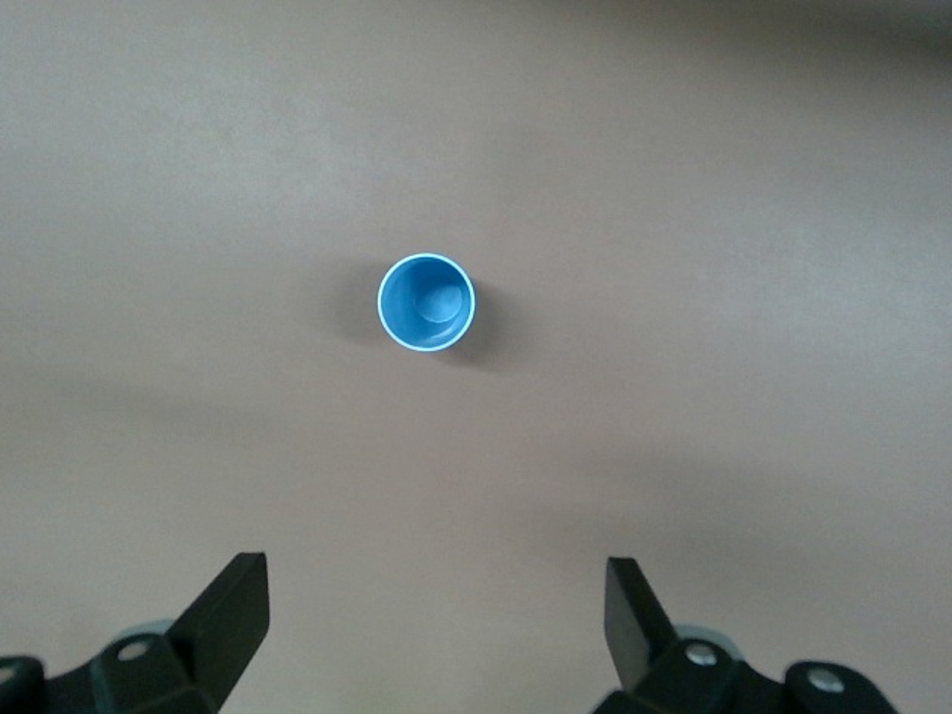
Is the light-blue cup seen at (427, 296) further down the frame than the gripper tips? nope
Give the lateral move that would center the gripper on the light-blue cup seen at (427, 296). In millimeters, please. 37 mm to the left
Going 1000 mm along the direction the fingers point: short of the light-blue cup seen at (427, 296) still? nope
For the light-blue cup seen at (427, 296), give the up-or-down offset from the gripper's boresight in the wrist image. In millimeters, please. 74 mm up
